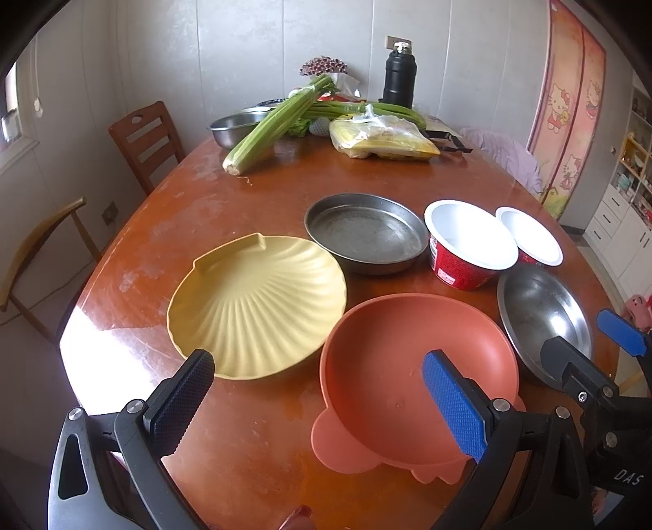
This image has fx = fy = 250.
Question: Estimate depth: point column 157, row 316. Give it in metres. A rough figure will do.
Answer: approximately 0.21m

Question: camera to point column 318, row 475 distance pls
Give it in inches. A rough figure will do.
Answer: approximately 5in

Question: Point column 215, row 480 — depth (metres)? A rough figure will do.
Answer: approximately 0.12m

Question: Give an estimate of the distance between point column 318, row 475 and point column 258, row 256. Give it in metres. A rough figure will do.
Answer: approximately 0.20m

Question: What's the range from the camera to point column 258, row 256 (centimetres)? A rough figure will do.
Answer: approximately 25cm

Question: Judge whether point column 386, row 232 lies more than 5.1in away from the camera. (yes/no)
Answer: yes

